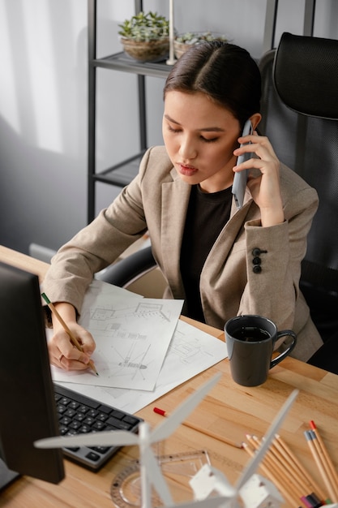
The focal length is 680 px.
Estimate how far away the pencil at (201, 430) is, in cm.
103.7
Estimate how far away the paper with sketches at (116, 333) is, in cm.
129.3
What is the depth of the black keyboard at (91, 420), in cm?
104.2
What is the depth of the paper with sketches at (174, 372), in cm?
119.8
